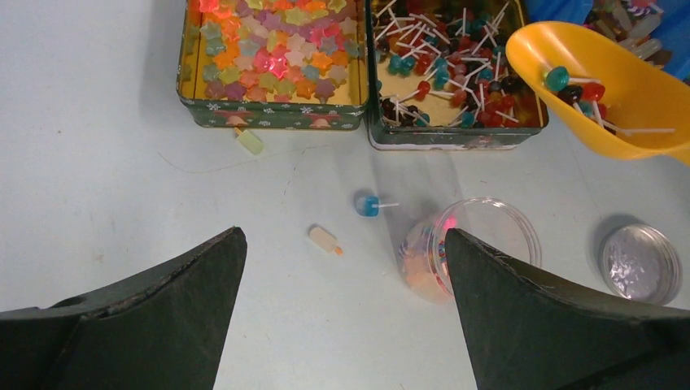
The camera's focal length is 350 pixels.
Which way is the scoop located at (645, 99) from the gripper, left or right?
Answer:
right
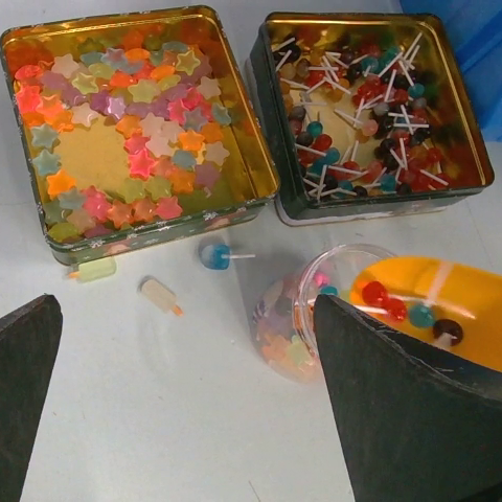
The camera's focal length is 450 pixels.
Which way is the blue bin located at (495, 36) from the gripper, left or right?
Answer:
right
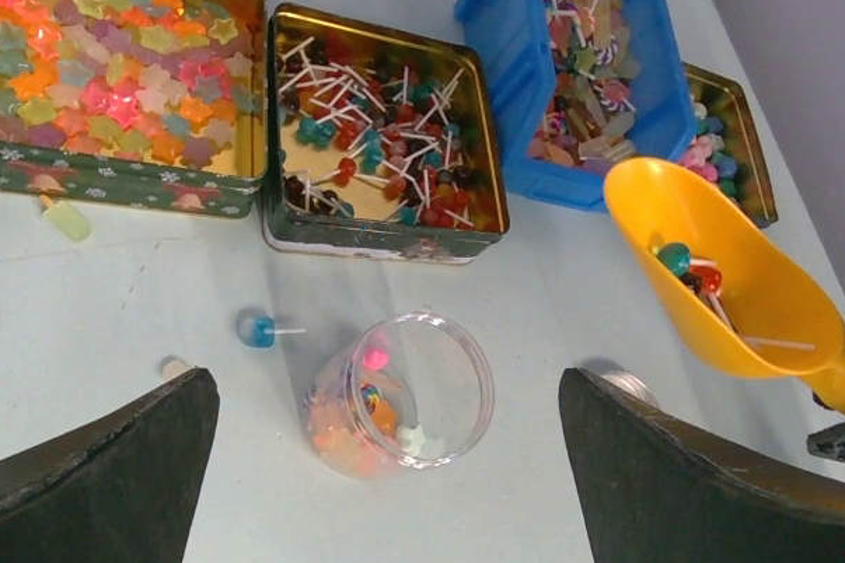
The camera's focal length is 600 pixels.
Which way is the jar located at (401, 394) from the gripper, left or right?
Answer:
right
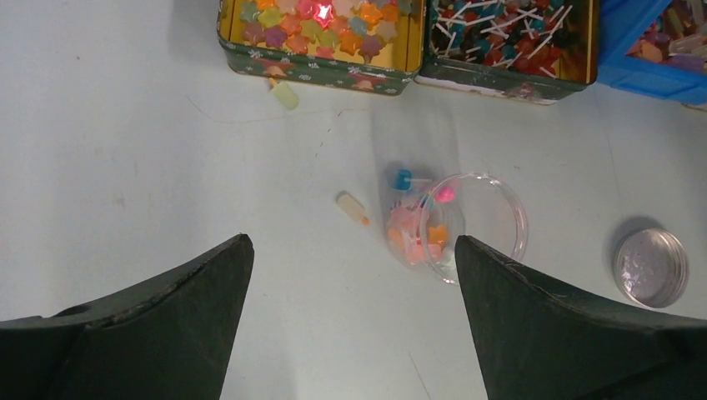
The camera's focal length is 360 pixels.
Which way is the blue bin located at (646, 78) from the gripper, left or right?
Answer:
right
